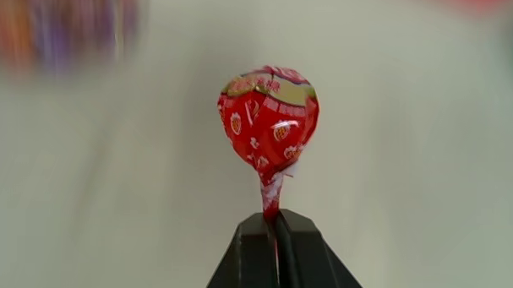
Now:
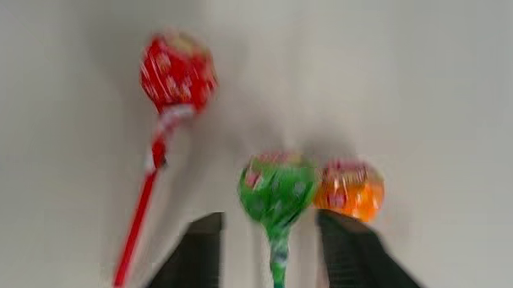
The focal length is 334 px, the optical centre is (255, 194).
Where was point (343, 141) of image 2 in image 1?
out of view
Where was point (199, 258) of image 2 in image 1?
on the gripper
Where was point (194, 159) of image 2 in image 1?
out of view
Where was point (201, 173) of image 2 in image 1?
out of view
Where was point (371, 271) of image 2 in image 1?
on the gripper
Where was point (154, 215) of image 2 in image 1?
out of view
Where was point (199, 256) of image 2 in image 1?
on the gripper
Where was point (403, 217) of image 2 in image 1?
out of view
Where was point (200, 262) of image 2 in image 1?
on the gripper
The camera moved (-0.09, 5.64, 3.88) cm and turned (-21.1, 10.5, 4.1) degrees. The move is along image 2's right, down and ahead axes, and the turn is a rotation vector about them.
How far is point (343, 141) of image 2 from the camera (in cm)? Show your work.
Same point in image 1: out of view, so can't triangulate
Estimated depth ~ 14.4 cm
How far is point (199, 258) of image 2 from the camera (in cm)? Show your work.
Same point in image 1: it moves with the camera, so can't triangulate
Estimated depth ~ 7.5 cm
